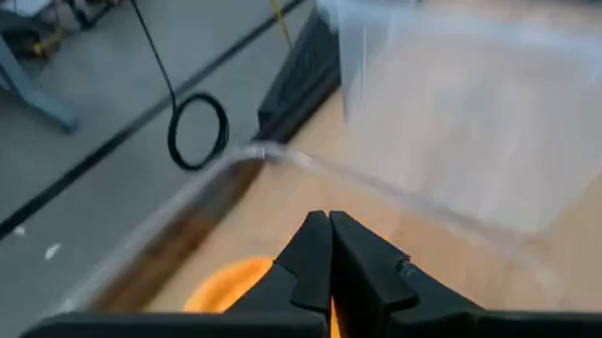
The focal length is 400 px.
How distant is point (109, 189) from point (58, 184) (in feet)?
0.711

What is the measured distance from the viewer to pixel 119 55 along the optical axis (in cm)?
213.6

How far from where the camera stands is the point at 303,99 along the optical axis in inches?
14.08

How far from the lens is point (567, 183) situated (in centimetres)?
23.2

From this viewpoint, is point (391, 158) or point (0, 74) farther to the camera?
point (0, 74)

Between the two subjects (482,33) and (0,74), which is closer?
(482,33)

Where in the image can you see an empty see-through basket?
[486, 104]

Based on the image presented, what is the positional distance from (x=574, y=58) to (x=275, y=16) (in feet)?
7.779

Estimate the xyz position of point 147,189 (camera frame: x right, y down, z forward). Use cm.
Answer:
(-57.4, 7.6, 147.3)

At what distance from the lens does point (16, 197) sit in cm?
147.1

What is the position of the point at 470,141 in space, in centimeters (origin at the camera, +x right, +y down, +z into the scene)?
(10.0, -1.6, 23.6)

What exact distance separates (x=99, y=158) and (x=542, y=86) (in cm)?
168.4

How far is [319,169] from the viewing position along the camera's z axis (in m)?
0.325

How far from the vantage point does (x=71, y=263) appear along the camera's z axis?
1.271 metres

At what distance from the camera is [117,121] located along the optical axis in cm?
174.4

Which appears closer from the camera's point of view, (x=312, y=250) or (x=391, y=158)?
(x=312, y=250)

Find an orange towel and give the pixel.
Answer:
[226, 290]

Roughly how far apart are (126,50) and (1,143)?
80.2cm

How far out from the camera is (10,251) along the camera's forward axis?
1.307m
